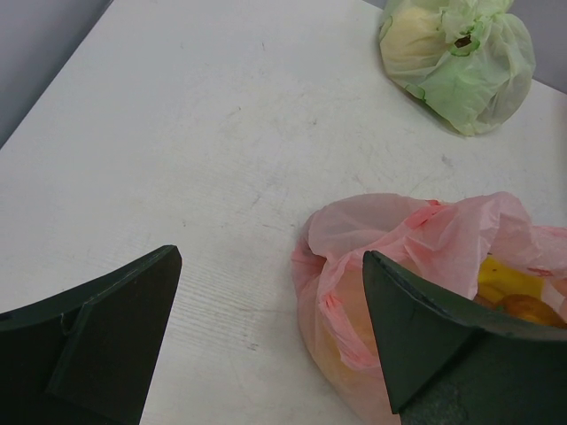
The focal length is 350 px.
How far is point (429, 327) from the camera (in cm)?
8.2
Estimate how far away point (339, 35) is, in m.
0.514
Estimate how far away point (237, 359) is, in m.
0.314
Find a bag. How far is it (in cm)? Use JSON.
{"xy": [459, 53], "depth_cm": 44.4}
